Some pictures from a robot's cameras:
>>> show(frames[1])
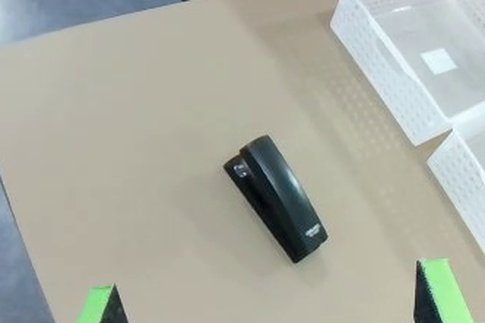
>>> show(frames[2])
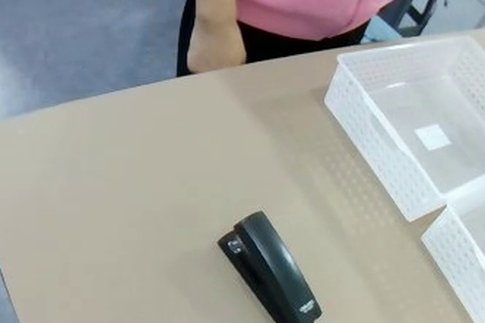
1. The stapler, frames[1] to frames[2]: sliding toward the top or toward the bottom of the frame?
toward the bottom
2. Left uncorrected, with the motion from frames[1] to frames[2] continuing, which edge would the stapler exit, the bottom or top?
bottom
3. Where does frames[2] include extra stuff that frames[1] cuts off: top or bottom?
top
